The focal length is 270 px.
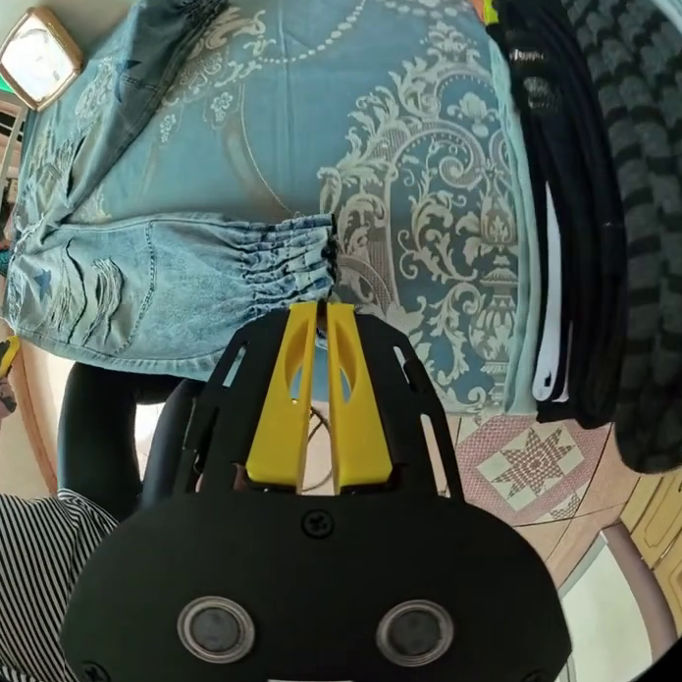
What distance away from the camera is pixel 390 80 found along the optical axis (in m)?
0.215

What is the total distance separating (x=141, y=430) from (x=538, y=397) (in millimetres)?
1411

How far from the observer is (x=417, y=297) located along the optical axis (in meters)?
0.249

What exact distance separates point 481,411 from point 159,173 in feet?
1.656

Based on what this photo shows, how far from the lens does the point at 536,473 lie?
2.368 ft

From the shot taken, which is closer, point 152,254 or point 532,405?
point 532,405

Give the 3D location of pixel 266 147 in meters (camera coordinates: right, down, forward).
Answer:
(-0.083, -0.218, 0.256)

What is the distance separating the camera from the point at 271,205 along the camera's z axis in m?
0.265

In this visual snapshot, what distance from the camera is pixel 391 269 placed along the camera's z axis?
0.251 m

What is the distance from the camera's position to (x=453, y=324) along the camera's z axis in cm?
24.6

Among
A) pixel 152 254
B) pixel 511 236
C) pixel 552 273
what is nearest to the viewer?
pixel 552 273

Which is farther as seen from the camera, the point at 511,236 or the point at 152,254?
the point at 152,254

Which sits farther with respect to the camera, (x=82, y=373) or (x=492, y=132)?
(x=82, y=373)

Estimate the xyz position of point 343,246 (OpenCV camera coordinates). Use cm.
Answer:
(0.3, -9.1, 25.5)

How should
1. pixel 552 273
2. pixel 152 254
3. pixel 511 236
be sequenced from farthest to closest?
pixel 152 254, pixel 511 236, pixel 552 273

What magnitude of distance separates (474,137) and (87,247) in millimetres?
579

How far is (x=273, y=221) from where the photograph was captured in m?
0.265

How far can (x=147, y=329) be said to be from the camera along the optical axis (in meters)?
0.316

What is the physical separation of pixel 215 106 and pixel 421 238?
0.327 meters

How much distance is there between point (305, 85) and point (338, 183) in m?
0.145

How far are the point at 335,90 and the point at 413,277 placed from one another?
9.14 inches

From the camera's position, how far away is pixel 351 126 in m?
0.234

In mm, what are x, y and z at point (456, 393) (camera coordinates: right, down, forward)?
(112, 51, 253)
